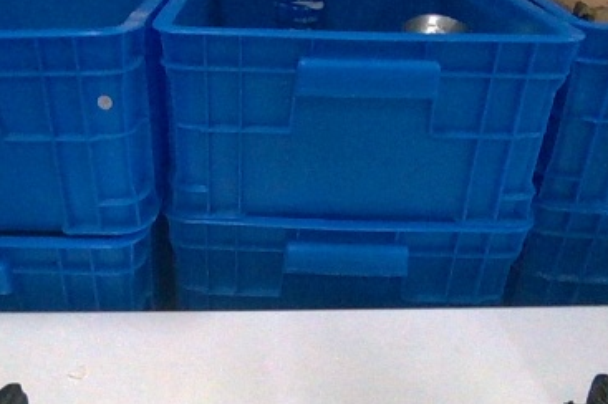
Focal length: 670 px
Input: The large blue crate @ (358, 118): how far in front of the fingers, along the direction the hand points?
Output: 0.416m
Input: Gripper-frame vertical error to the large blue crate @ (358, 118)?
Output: down: 0.111m
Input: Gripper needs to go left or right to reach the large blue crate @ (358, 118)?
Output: right
